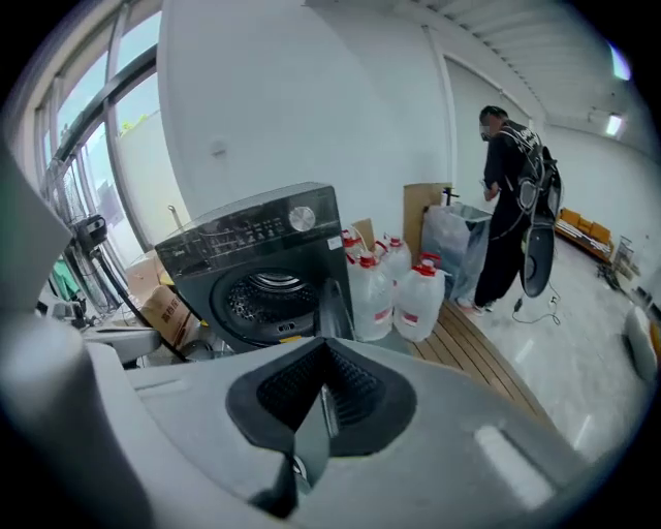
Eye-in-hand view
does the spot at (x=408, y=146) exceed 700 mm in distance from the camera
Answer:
Yes
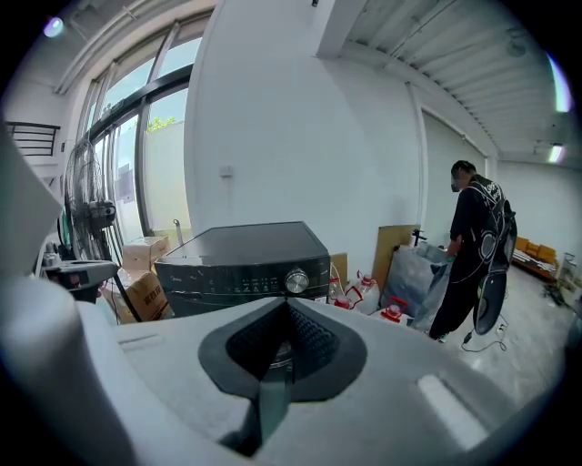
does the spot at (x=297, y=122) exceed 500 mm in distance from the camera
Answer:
Yes
